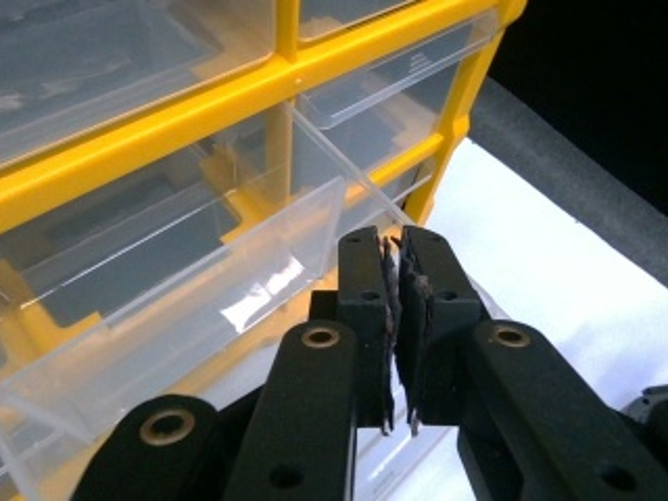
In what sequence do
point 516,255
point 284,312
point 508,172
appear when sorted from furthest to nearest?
point 508,172 → point 516,255 → point 284,312

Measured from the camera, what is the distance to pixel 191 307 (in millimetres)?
143

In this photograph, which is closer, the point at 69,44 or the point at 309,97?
the point at 69,44

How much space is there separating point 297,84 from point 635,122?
1232mm

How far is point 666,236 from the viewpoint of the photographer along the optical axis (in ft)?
3.83

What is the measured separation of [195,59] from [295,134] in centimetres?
4.6

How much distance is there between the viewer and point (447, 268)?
9.0 centimetres

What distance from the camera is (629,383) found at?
1.093 feet

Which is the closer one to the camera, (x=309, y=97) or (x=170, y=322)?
(x=170, y=322)

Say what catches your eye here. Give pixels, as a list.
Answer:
- clear drawer [155,303]

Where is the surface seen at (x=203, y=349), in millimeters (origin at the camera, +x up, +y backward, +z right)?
(-37, -168, -48)

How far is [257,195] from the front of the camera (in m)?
0.22

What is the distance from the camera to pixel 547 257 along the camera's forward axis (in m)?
0.39

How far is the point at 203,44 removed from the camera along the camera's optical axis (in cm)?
13.1

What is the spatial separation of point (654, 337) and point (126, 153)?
40.1 centimetres

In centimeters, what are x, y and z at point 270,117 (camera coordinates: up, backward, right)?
(5.1, -17.4, -2.4)

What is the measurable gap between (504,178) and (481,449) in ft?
1.31

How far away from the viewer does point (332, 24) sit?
0.521ft
